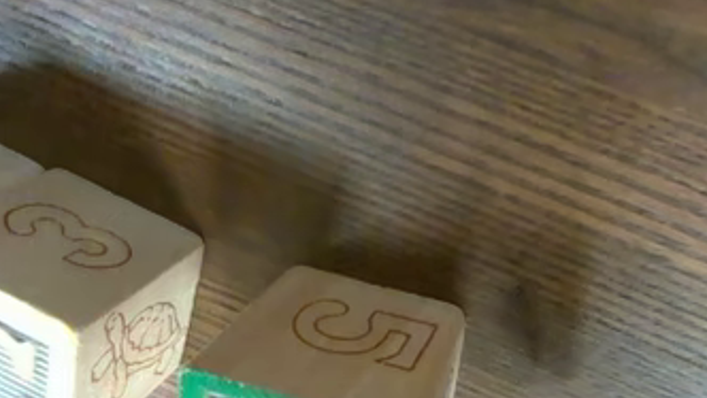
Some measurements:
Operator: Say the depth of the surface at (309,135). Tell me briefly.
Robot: About 4.1 inches.
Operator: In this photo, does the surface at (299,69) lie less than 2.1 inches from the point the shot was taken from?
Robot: no
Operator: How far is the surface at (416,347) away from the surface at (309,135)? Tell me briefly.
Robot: ~1.4 inches
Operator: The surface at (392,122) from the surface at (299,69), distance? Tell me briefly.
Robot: 0.6 inches
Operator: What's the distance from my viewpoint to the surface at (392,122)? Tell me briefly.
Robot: 3.9 inches, roughly.
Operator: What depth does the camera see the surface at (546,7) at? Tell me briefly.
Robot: Close to 3.4 inches.
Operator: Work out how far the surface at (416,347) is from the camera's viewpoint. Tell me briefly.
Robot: Somewhere near 3.8 inches.
